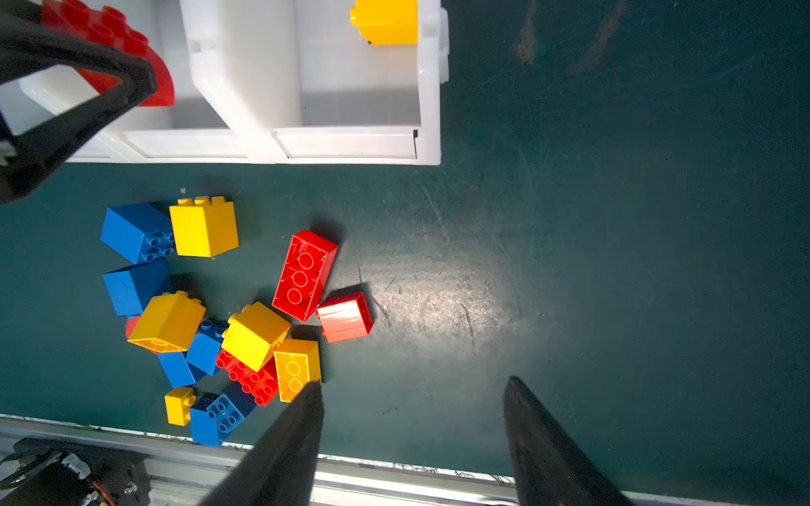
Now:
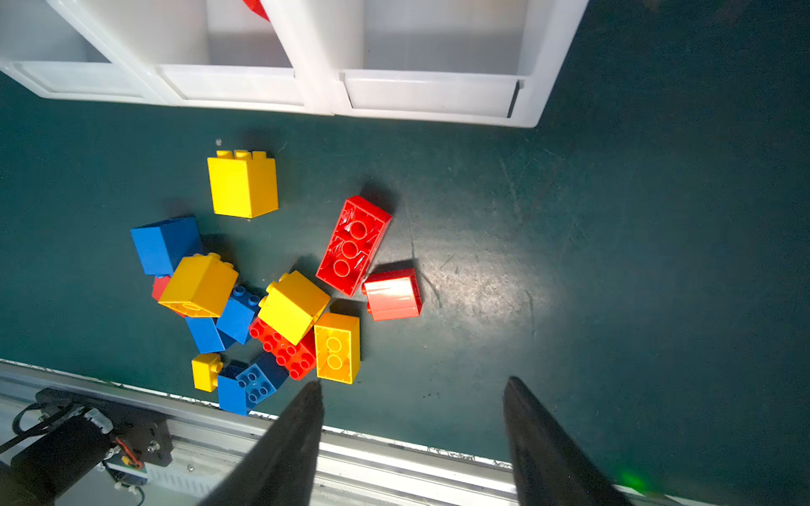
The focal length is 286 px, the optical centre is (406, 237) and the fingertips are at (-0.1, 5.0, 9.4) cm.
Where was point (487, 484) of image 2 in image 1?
[453, 496]
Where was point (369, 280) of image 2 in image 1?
[321, 305]
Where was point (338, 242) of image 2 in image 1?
[289, 273]
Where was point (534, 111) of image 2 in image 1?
[433, 153]
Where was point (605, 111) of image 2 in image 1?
[504, 145]
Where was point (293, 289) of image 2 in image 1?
[253, 318]
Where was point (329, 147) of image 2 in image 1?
[279, 189]
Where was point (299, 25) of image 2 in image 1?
[228, 100]
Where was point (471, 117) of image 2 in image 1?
[386, 159]
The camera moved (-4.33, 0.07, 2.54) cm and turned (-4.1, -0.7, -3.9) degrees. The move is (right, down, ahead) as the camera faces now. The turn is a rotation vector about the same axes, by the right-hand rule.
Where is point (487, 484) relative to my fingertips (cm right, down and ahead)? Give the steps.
Same point in image 1: (453, 496)
Lens distortion: small
Without the rotation = (453, 496) rotated by (4.1, 0.7, 3.9) degrees = (438, 464)
Disparity in x = 438 - 487 = -49 px
Pixels from centre = 438 - 406 = 32 px
Depth = (focal length * move right - pixels from centre * move ahead) / disparity = (286 * (-4.33) - 32 * 2.54) / (-49) = (-1238.38 - 81.28) / (-49) = -1319.66 / (-49) = 26.9 cm
Right of the camera: about 7.7 cm
Down from the camera: about 21.9 cm
From the fingertips = (right, down, depth) - fingertips = (7.7, 21.9, 26.9) - (-0.1, 5.0, 9.4) = (7.8, 16.9, 17.5) cm
Between the fingers? no
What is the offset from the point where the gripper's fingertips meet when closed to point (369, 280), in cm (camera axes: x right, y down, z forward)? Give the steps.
Same point in image 1: (321, 305)
Lens distortion: small
Without the rotation = (321, 305) rotated by (4.1, 0.7, 3.9) degrees = (322, 278)
Disparity in x = 322 - 369 = -47 px
Pixels from centre = 322 - 406 = -84 px
Depth = (focal length * move right - pixels from centre * move ahead) / disparity = (286 * (-4.33) - (-84) * 2.54) / (-47) = (-1238.38 - (-213.36)) / (-47) = -1025.02 / (-47) = 21.8 cm
Right of the camera: about -2.8 cm
Down from the camera: about 3.1 cm
From the fingertips = (right, down, depth) - fingertips = (-2.8, 3.1, 21.8) - (-0.1, 5.0, 9.4) = (-2.7, -1.9, 12.4) cm
Between the fingers? no
